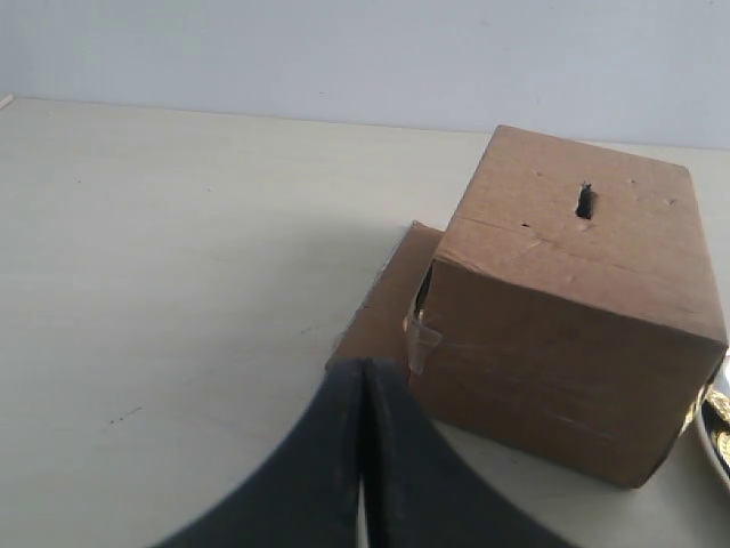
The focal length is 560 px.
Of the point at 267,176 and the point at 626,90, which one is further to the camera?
the point at 626,90

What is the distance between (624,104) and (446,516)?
26.71 inches

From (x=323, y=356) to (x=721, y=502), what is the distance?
9.03 inches

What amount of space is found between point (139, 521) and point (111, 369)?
0.100 metres

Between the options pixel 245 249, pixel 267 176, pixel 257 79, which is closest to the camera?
pixel 245 249

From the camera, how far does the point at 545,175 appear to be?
357 mm

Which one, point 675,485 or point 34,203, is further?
point 34,203

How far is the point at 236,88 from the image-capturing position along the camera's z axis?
63.3 cm

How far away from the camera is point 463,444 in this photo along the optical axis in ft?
1.020

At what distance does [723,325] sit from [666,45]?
18.13 inches

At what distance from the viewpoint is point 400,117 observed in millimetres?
656

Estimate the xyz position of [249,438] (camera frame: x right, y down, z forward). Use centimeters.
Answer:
(-6.1, 10.2, 30.3)

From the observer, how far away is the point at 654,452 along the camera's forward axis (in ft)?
0.912

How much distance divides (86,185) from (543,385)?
0.416m

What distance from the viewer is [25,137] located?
0.560m

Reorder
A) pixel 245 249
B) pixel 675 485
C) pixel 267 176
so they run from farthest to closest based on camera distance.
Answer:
pixel 267 176 → pixel 245 249 → pixel 675 485

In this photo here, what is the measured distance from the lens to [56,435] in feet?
0.969

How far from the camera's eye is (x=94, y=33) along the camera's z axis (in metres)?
0.595

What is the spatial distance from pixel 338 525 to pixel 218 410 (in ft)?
0.893

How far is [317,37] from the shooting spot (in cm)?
59.9

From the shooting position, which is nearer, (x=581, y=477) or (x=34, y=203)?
(x=581, y=477)

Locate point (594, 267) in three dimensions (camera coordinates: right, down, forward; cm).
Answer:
(11.5, 0.9, 27.9)

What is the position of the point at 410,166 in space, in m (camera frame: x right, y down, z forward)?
(0.049, -0.086, 0.582)
